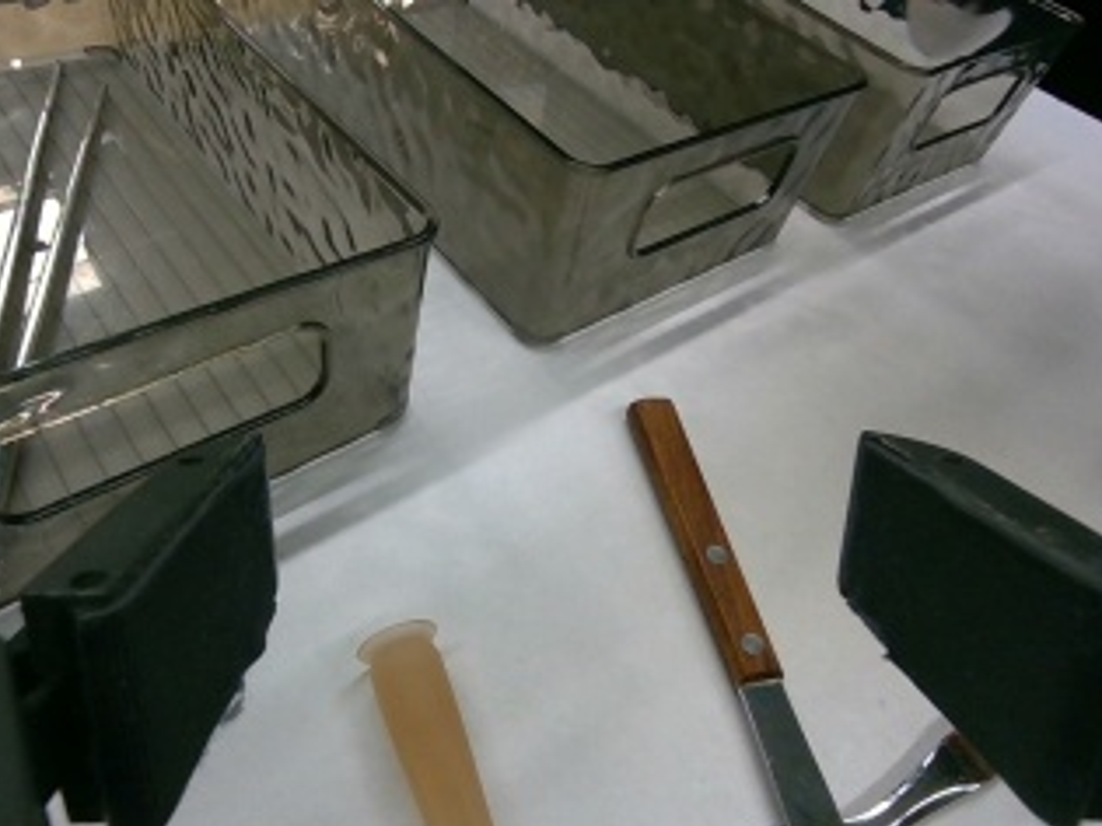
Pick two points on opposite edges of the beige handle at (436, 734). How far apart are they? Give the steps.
Real size ≈ 1.7 cm
Opposite edges: (393, 747), (463, 726)
Size in pixels = sqrt((463 - 393)^2 + (747 - 726)^2) = 73 px
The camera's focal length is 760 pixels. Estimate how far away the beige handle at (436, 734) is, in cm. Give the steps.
Depth = focal length * real size / size in pixels = 760 * 1.7 / 73 = 17.7 cm
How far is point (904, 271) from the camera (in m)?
0.35
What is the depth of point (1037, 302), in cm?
35.0
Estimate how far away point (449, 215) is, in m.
0.28
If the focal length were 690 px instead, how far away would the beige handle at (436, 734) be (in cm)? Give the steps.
Depth = focal length * real size / size in pixels = 690 * 1.7 / 73 = 16.1 cm
